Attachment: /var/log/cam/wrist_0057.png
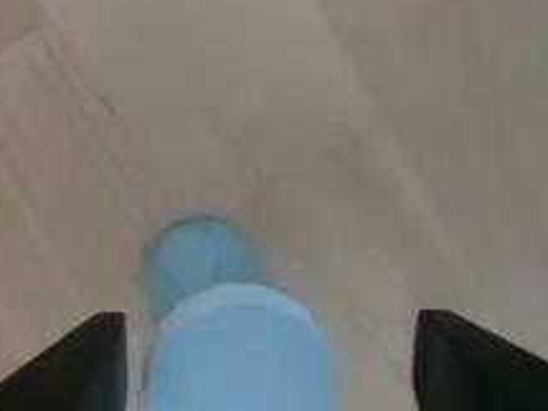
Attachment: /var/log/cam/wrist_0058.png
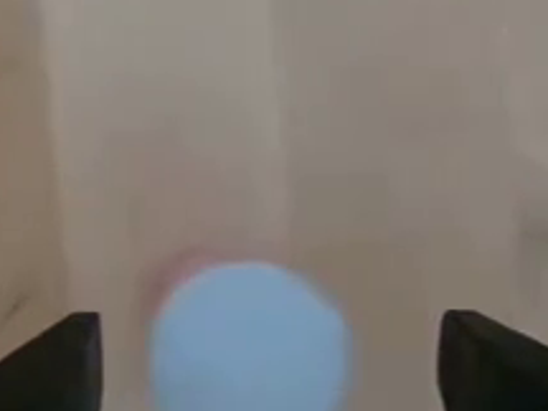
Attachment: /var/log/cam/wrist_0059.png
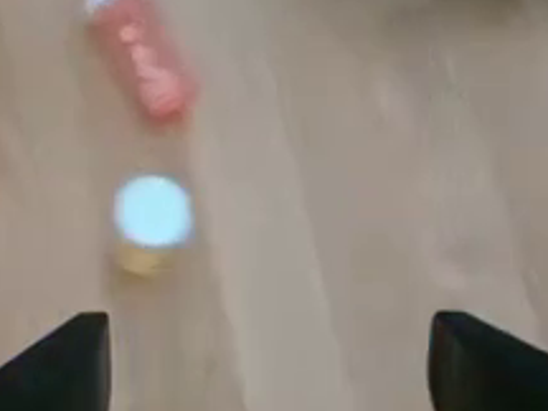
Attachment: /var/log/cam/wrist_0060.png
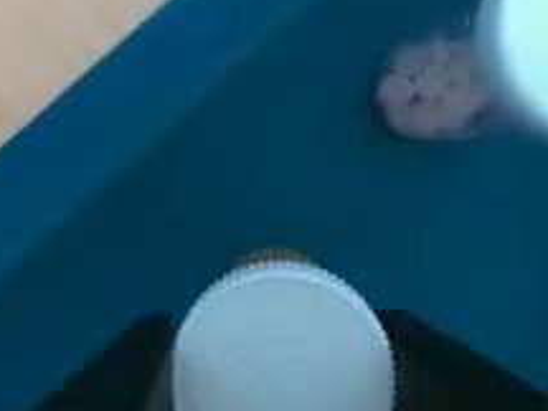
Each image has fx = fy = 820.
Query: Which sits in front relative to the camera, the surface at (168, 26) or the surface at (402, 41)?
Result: the surface at (168, 26)
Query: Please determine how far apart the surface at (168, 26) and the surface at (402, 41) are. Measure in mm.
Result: 78 millimeters
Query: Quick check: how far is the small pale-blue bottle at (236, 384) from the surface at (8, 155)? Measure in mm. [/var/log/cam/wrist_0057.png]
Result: 75 millimeters
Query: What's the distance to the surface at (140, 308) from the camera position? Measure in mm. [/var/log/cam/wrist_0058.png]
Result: 163 millimeters
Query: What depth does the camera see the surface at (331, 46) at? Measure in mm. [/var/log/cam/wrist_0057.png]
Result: 163 millimeters
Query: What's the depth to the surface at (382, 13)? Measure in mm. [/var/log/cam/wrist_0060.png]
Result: 162 millimeters
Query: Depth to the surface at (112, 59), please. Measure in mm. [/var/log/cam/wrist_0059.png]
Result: 370 millimeters
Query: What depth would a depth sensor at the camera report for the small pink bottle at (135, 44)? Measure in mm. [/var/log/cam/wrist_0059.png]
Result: 372 millimeters
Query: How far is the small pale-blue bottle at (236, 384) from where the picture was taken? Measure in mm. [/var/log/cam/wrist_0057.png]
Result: 107 millimeters
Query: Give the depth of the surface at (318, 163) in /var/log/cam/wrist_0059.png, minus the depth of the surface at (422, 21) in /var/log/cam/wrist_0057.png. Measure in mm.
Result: 213 millimeters
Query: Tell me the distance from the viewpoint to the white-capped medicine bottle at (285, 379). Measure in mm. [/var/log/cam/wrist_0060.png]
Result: 93 millimeters
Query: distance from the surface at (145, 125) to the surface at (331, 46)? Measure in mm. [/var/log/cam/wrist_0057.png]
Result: 39 millimeters
